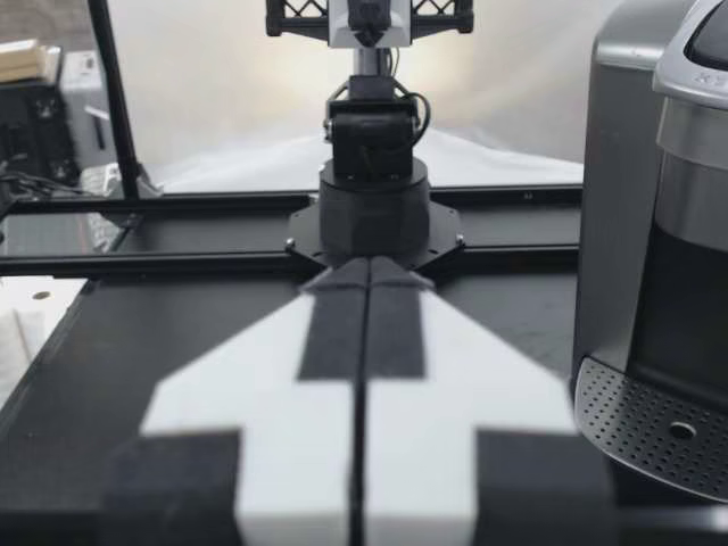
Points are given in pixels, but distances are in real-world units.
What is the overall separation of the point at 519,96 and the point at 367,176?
16.32 inches

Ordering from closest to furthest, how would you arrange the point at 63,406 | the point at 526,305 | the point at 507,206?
the point at 63,406, the point at 526,305, the point at 507,206

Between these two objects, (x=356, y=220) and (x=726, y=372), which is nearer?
(x=726, y=372)

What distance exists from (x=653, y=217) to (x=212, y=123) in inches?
29.85

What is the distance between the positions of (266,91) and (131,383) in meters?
0.582

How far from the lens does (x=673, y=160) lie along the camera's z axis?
0.423 meters

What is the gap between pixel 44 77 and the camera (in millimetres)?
2005

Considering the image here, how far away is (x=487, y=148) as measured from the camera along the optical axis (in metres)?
1.133

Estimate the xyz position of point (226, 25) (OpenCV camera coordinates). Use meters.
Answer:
(-0.190, -0.366, 1.029)

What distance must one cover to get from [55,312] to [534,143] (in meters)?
0.720

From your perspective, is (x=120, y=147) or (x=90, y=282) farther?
(x=120, y=147)

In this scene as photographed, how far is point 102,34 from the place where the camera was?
945 millimetres

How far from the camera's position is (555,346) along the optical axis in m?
0.679

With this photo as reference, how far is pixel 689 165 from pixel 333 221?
436mm

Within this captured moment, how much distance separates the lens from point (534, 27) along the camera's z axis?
102.4 cm

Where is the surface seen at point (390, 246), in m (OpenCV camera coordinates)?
(0.033, -0.040, 0.781)

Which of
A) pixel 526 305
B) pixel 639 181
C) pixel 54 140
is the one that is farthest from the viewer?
pixel 54 140

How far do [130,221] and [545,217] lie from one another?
0.542 meters

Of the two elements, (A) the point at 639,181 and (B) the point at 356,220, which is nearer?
(A) the point at 639,181

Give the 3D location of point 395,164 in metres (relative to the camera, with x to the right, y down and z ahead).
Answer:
(0.037, -0.127, 0.772)

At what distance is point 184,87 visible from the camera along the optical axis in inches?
41.91

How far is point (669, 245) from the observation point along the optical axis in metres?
0.512

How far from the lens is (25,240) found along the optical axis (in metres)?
0.923
